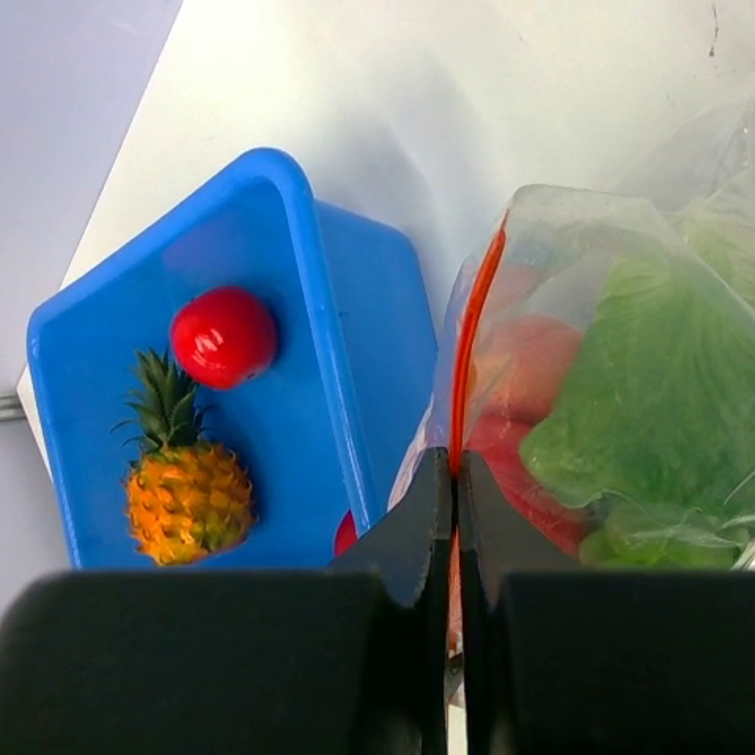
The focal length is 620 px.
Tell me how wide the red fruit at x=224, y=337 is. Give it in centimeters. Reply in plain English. The real-world width of the red fruit at x=224, y=337 is close to 7.9 centimeters.
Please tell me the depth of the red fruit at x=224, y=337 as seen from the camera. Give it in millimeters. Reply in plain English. In camera coordinates, the red fruit at x=224, y=337 has a depth of 470 millimeters.
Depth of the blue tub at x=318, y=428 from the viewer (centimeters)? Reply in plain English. The blue tub at x=318, y=428 is at a depth of 51.2 centimeters.
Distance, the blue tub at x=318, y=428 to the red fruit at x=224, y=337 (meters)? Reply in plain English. The distance from the blue tub at x=318, y=428 to the red fruit at x=224, y=337 is 0.105 meters.
